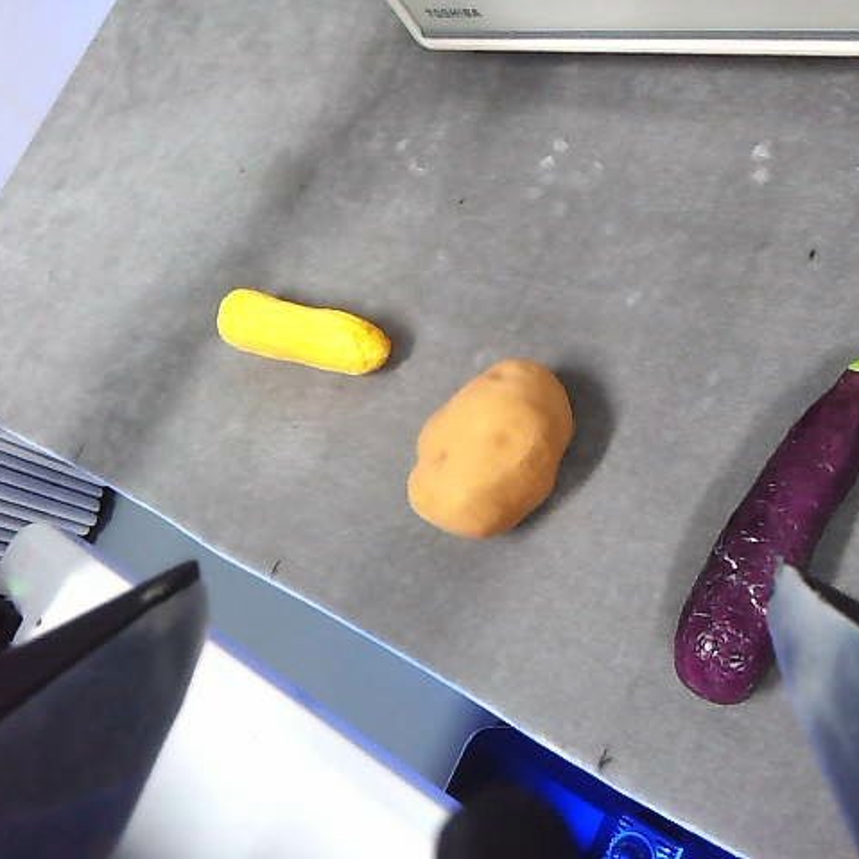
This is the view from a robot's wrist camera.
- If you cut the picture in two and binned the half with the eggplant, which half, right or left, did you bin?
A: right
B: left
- A
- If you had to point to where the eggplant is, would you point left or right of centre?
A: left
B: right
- B
